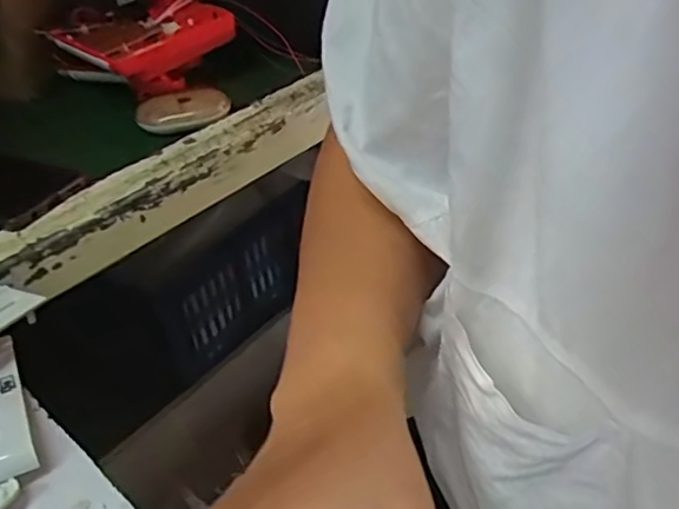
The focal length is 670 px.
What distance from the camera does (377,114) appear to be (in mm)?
318

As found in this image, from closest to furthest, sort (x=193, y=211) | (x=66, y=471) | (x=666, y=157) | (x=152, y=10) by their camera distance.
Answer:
(x=666, y=157) < (x=66, y=471) < (x=193, y=211) < (x=152, y=10)

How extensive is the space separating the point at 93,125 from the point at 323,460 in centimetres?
65.2

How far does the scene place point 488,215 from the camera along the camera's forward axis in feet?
0.83

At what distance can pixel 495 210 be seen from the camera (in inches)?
9.89

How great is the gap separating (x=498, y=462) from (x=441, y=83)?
0.521 feet

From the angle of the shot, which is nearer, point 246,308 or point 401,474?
point 401,474

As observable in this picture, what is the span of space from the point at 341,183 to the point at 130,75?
0.35 meters

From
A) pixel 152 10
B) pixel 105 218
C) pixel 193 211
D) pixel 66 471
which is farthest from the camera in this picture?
pixel 152 10

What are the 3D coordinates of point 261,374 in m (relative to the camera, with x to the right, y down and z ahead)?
(-0.126, 0.192, 1.079)

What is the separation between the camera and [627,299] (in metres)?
0.20

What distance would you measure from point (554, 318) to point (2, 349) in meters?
0.34

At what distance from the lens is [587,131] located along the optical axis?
20.9cm

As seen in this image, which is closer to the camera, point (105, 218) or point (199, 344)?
point (105, 218)

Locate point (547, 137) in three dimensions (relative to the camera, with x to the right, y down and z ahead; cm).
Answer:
(7.0, -3.9, 22.3)

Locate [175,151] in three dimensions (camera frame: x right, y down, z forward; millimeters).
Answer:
(-141, -89, 578)

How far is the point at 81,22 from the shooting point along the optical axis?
0.74 metres

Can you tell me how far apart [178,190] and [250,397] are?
58.2 cm

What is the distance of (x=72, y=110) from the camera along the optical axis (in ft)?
2.47

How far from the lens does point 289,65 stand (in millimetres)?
803

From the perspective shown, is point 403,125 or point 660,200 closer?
point 660,200

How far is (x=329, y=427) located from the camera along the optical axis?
0.767 feet

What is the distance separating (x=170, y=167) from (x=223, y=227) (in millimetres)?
408
